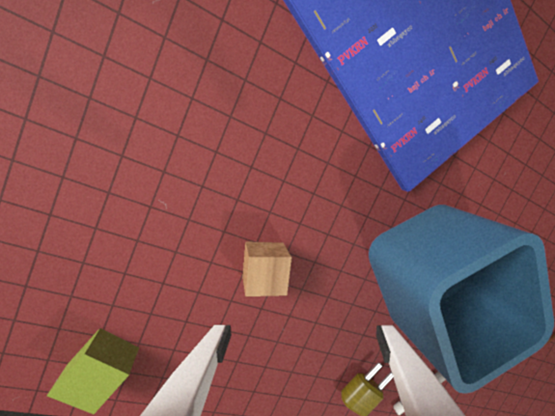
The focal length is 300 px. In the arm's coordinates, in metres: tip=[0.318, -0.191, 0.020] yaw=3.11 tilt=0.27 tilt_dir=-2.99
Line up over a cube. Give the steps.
Cube: pixel (265, 268)
Going straight down, the gripper lands at: (278, 267)
Gap right in the image ≈ -0.008 m
Gap up in the image ≈ 0.000 m
Image right, in the arm's axes = (cos(yaw), sin(yaw)) = (cos(3.11), sin(3.11)) = (-1.000, 0.032)
Image up, in the arm's axes = (-sin(yaw), cos(yaw)) = (-0.032, -1.000)
Move = gap right · image right + gap up · image up = -0.008 · (-1.000, 0.032) + 0.000 · (-0.032, -1.000) = (0.008, 0.000) m
New position = tip + move = (0.318, -0.191) + (0.008, 0.000) = (0.326, -0.191) m
Length of the move = √(0.008² + 0.000²) = 0.008 m
Lined up already (within 0.02 m)? 0.008 < 0.02, so yes
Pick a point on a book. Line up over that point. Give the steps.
Book: pixel (415, 59)
Going straight down, the gripper lands at: (278, 267)
Gap right in the image ≈ 0.100 m
Gap up in the image ≈ 0.133 m
Image right, in the arm's axes = (cos(yaw), sin(yaw)) = (cos(3.11), sin(3.11)) = (-1.000, 0.032)
Image up, in the arm's axes = (-sin(yaw), cos(yaw)) = (-0.032, -1.000)
Move = gap right · image right + gap up · image up = 0.100 · (-1.000, 0.032) + 0.133 · (-0.032, -1.000) = (-0.104, -0.130) m
New position = tip + move = (0.318, -0.191) + (-0.104, -0.130) = (0.214, -0.321) m
Length of the move = √((-0.104)² + (-0.130)²) = 0.166 m
Lined up already (within 0.02 m)? 0.166 ≥ 0.02, so no
